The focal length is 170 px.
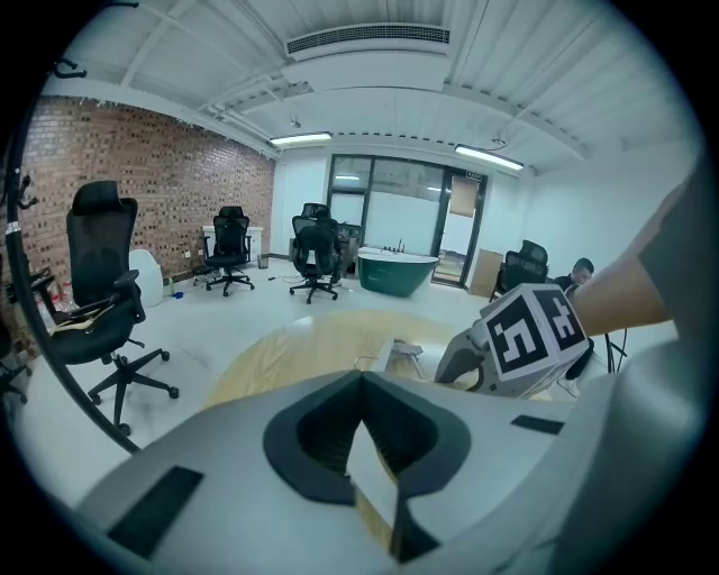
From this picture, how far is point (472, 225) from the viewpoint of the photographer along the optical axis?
4765 mm

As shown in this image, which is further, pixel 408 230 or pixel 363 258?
pixel 408 230

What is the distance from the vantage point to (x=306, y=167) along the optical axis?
4.993 meters

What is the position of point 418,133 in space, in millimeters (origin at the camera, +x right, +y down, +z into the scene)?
(1582, -3968, 3595)

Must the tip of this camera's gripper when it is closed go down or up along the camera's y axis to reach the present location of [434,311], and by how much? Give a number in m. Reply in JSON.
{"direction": "down", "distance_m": 0.599}

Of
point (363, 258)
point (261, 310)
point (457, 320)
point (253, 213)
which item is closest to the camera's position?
point (261, 310)

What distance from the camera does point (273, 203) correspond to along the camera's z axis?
547.7 cm

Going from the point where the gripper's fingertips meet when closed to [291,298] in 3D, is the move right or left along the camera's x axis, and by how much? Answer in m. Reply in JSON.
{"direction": "left", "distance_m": 1.303}

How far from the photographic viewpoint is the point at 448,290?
4.902 meters

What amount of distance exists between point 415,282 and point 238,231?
397.7 cm

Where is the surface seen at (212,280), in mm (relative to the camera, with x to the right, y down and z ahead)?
(-3300, -4, 3147)

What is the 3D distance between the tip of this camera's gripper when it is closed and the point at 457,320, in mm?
3609

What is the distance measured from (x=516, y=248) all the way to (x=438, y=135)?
13.176ft

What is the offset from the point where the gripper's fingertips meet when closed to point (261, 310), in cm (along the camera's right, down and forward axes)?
(-160.5, 43.7, 241.8)

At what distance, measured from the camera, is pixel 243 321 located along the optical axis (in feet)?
7.095

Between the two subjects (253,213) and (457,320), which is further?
(253,213)

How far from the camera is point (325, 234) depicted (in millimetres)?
2647

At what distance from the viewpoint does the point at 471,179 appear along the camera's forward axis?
4304 mm

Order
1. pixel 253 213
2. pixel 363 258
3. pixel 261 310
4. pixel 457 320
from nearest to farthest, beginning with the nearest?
1. pixel 261 310
2. pixel 457 320
3. pixel 363 258
4. pixel 253 213

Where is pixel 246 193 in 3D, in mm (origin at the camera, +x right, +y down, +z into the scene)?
(-3407, -2623, 4272)

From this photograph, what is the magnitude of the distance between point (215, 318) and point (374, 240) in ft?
15.718

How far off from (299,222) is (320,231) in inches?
15.34

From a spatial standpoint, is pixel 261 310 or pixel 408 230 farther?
pixel 408 230

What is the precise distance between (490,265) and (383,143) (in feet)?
16.000

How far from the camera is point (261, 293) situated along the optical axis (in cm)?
308.8

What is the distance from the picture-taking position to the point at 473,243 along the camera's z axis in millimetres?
4826

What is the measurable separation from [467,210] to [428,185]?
1483mm
